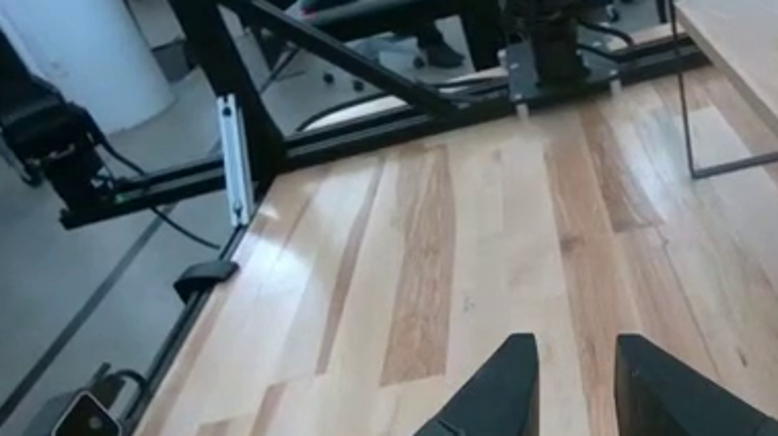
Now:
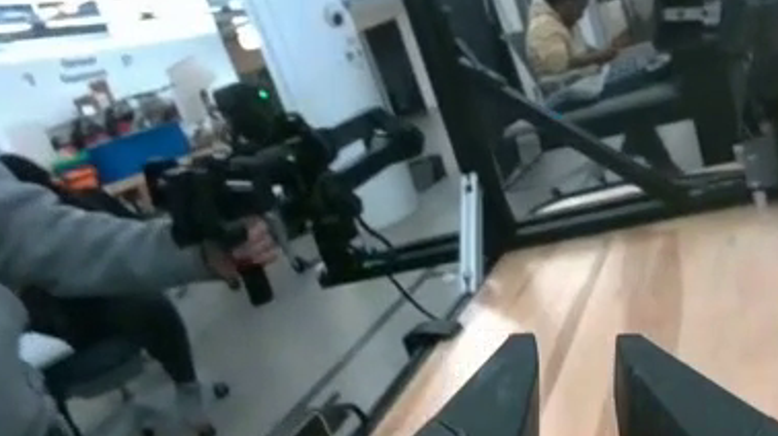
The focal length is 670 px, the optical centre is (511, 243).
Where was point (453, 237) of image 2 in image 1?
[216, 163]
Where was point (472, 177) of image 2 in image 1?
[229, 100]
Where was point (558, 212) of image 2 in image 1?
[328, 129]
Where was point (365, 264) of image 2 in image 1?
[115, 198]
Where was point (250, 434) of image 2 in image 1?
[3, 380]
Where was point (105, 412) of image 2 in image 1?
out of view
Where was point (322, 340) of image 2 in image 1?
[76, 262]
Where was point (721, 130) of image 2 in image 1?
[487, 28]
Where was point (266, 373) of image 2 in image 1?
[11, 308]
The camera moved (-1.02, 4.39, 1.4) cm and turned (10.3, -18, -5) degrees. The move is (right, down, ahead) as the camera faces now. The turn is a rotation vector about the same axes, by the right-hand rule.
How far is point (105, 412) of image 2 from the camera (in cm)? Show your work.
In image 1: out of view, so can't triangulate
Depth ~ 296.7 cm
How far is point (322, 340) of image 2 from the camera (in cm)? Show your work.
In image 1: (76, 262)
Lens distortion: small
Without the rotation = (76, 262) rotated by (-10.3, 18, 5) degrees = (323, 349)
Shift in y = 349 - 340 = 9 px, too small to triangulate
Depth ~ 309.5 cm
